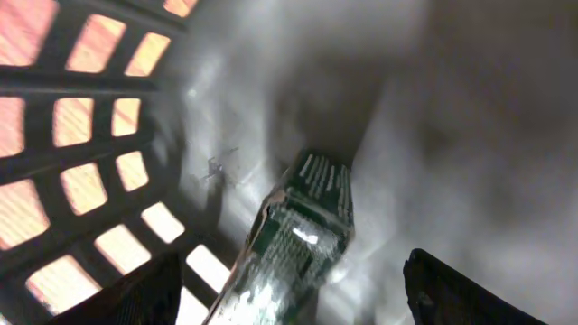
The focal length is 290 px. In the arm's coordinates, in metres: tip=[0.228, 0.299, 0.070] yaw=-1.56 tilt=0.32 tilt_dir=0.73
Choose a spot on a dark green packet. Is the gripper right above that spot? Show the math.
Dark green packet: at (302, 227)
Spot straight below the gripper: (288, 266)
Gap right in the picture ~ 0.006 m
Gap up in the picture ~ 0.019 m
Picture right, in the arm's axes = (cos(yaw), sin(yaw)) = (cos(-1.56), sin(-1.56)) = (0.011, -1.000)
Picture up, in the arm's axes = (-sin(yaw), cos(yaw)) = (1.000, 0.011)
Move = gap right * picture right + gap up * picture up = 0.006 * (0.011, -1.000) + 0.019 * (1.000, 0.011) = (0.019, -0.006) m
Target = tip + move = (0.228, 0.299) + (0.019, -0.006) = (0.247, 0.293) m
Length of the move = sqrt(0.019**2 + (-0.006)**2) = 0.01992 m
Lined up (within 0.02 m)? 0.01992 < 0.02, so yes
